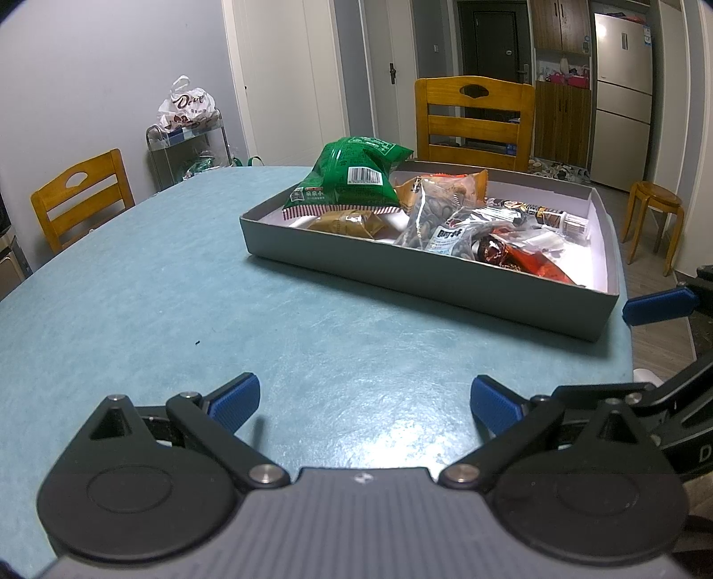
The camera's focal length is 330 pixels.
Estimate the distance between the camera and point (538, 107). (Unit: cm) Leave out the unit.
266.7

Estimate the distance between the camera and point (596, 157). (Unit: cm) Leave out the unit.
241.9

Estimate the distance between the camera and point (530, 237). (Unit: cm) Leave out the unit.
23.1

